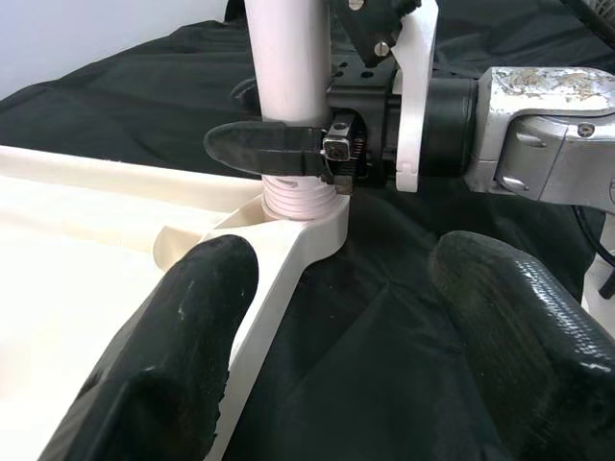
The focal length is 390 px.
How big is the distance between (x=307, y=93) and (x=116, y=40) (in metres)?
0.424

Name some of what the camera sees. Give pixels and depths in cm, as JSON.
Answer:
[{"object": "leg", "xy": [283, 68], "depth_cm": 17.4}]

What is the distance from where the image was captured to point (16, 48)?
0.409 meters

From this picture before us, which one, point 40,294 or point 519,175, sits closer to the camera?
point 519,175

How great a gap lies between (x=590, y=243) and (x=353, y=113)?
0.507 feet

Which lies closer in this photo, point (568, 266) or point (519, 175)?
point (519, 175)

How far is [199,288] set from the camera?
7.2 cm

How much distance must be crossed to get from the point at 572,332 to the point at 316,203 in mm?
163

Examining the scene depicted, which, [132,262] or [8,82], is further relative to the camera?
[8,82]

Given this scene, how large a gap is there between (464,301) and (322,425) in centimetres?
11.5

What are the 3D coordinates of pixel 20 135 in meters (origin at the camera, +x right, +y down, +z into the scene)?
(-0.284, -0.092, 0.380)

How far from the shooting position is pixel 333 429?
0.550 feet

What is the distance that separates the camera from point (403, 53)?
5.81 inches

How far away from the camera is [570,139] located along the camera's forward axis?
0.477 ft

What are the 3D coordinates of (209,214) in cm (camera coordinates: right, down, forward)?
(-6.8, -1.0, 26.2)

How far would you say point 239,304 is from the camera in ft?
0.285

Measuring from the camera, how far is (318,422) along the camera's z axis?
171 mm

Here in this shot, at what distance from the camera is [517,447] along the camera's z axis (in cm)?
6.5
